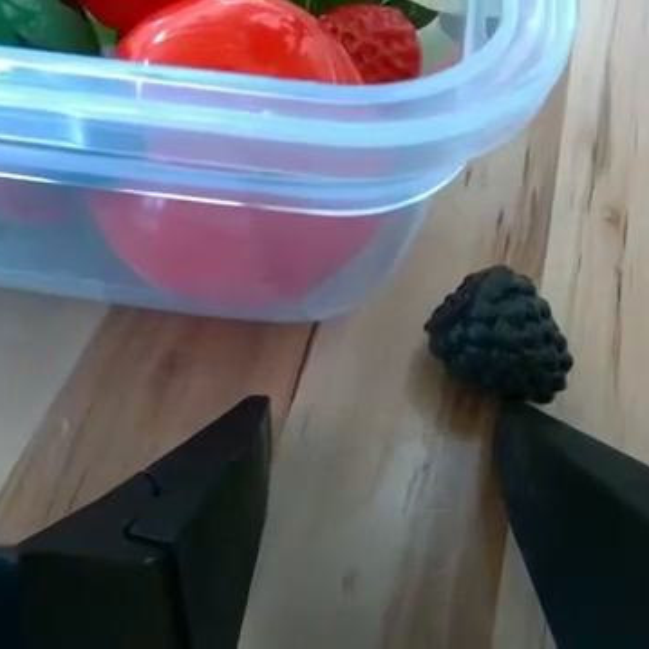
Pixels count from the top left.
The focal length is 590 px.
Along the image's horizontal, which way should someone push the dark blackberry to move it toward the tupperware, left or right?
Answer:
left
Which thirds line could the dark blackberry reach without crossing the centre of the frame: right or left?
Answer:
right
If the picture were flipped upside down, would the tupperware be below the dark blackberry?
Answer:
yes
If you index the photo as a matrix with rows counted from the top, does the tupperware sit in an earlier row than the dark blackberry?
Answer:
yes
